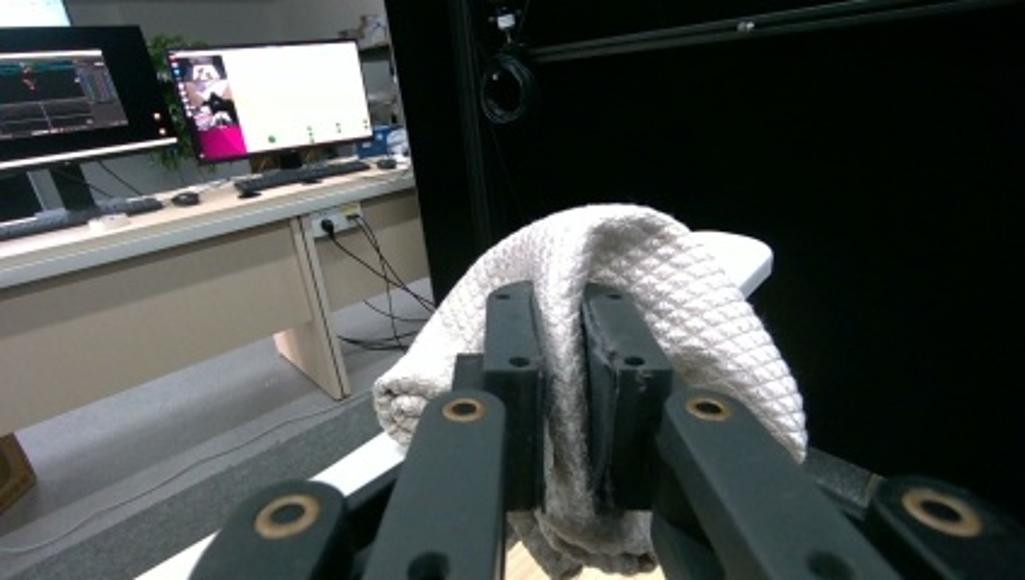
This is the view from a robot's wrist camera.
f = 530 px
Question: Where would you grab the monitor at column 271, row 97, its left or right side, to pull it in toward the middle of the image? Format: JSON
Answer: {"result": "right"}

Question: For the longest reach from an image edge to the monitor, should the arm enter from the right or left edge? Format: JSON
Answer: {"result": "right"}

